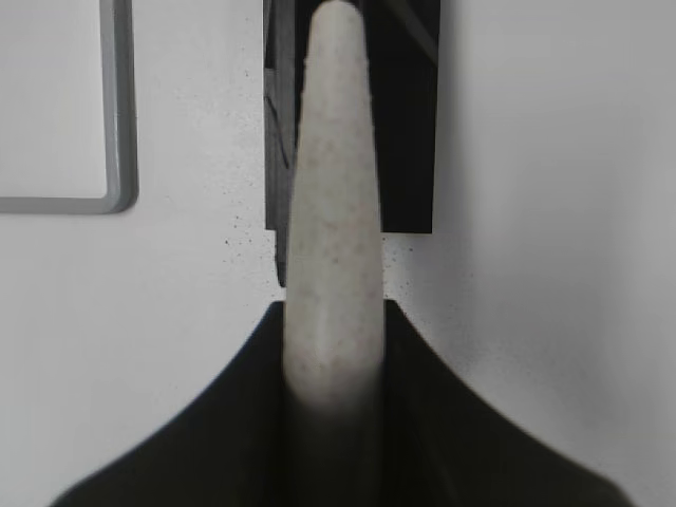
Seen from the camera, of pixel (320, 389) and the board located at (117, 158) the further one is the board located at (117, 158).
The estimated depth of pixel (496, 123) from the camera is 9.3 in.
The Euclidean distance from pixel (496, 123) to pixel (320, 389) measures 7.1 in.
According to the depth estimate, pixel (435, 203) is 9.6 in from the camera.
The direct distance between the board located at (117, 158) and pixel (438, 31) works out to 6.3 in.
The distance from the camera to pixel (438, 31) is 9.0 in.
